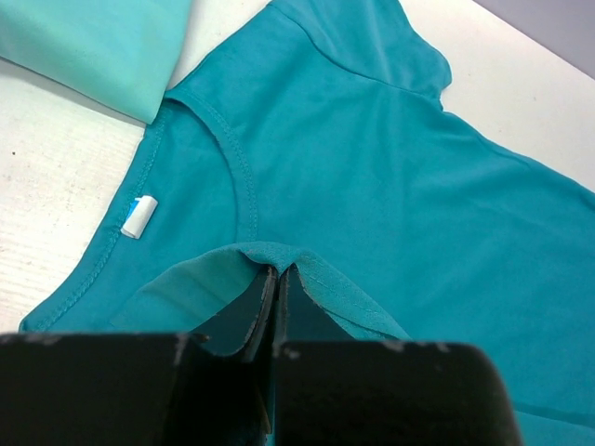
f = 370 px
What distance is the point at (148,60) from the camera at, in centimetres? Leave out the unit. 23.1
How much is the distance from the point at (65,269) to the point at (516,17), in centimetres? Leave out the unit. 53.2
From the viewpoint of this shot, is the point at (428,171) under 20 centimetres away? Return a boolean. false
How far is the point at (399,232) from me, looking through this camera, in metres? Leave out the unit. 0.298
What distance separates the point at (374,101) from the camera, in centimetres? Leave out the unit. 32.2
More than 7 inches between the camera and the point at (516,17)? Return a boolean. true
